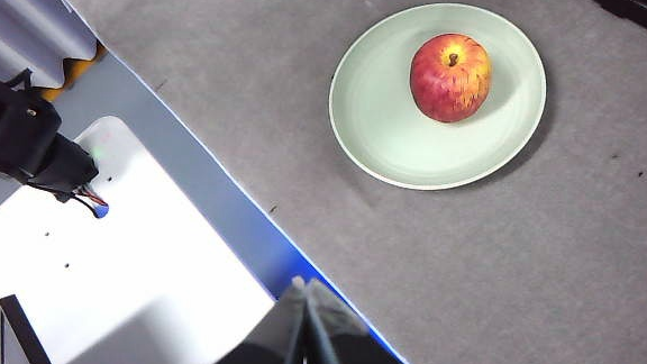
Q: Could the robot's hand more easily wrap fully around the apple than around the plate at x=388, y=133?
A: yes
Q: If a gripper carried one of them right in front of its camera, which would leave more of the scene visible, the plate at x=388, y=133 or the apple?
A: the apple
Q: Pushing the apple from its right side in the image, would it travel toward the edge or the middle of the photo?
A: the middle
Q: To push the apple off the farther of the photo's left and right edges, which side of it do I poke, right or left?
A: right
